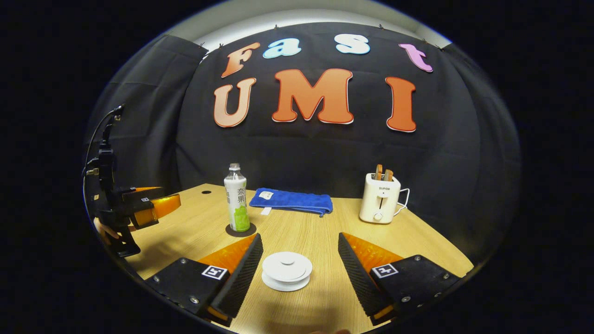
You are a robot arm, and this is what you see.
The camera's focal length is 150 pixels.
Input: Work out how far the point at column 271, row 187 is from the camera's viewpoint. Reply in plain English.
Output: Measured from the camera, the point at column 271, row 187 is 756 mm away.
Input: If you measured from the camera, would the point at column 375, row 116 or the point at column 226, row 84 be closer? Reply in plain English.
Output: Of the point at column 375, row 116 and the point at column 226, row 84, the lower depth value goes to the point at column 375, row 116.
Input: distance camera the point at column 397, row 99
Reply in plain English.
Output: The point at column 397, row 99 appears at a camera distance of 488 mm.
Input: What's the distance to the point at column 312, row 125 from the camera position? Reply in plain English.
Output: In this image, the depth of the point at column 312, row 125 is roughly 633 mm.
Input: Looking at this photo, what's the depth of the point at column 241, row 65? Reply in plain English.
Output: The distance from the camera to the point at column 241, row 65 is 598 mm.
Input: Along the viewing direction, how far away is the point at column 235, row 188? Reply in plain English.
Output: Relative to the camera, the point at column 235, row 188 sits at a depth of 326 mm.
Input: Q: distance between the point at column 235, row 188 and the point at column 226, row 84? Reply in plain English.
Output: The actual distance between the point at column 235, row 188 and the point at column 226, row 84 is close to 726 mm.
